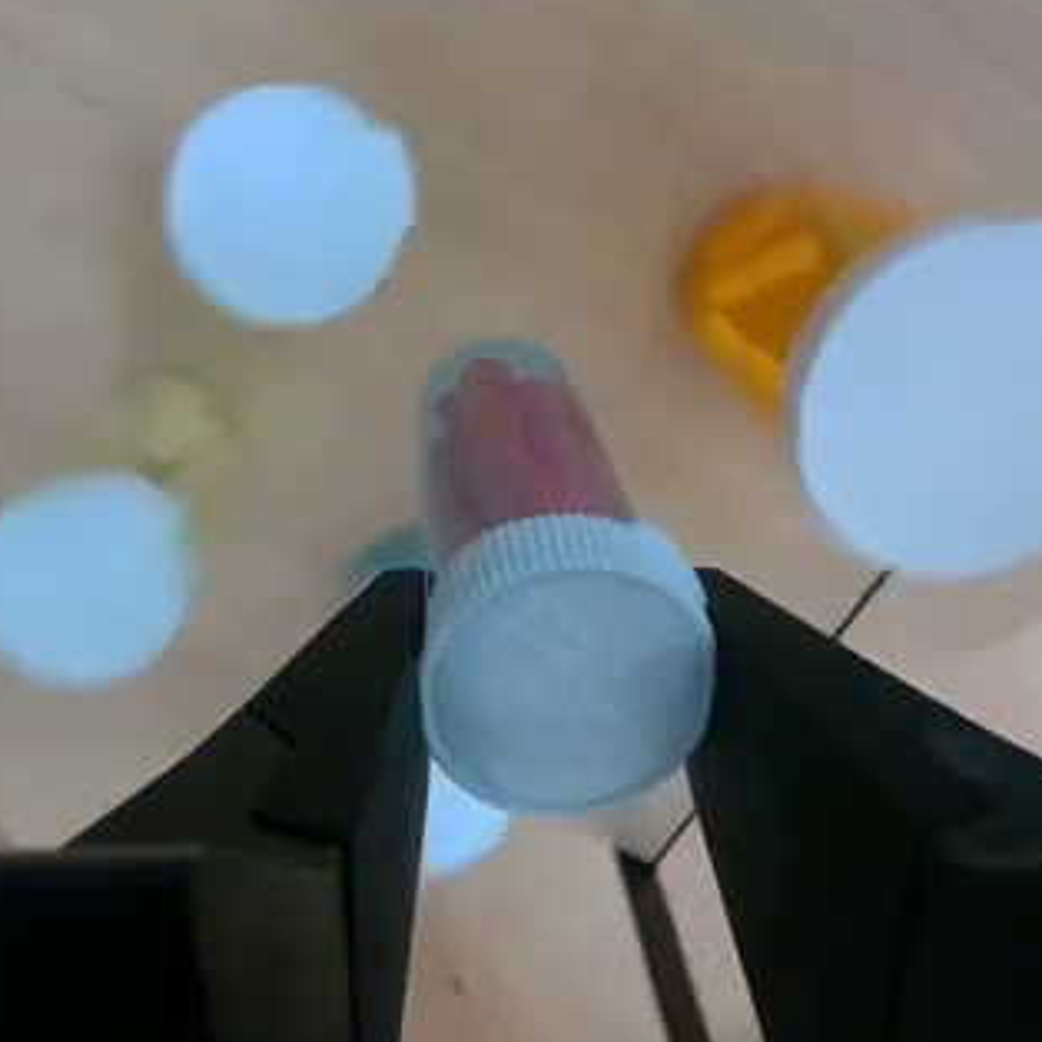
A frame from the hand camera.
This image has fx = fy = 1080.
<question>If the round white cap at pixel x=293, y=174 were pushed to the right in the image, would it end up nearer the photo's centre?</question>
<answer>yes</answer>
<question>Is pulling the small bottle at pixel x=572, y=645 to the right in the photo a way to move it away from the round white cap at pixel x=293, y=174?</question>
<answer>yes</answer>
<question>Taking image rows numbered from the bottom, is the row of the small bottle at pixel x=572, y=645 minus the row of the round white cap at pixel x=293, y=174 positive or negative?</question>
<answer>negative</answer>
<question>Scanning the photo bottom row first and moving up, which gets encountered later, the round white cap at pixel x=293, y=174 or the small bottle at pixel x=572, y=645?</question>
<answer>the round white cap</answer>
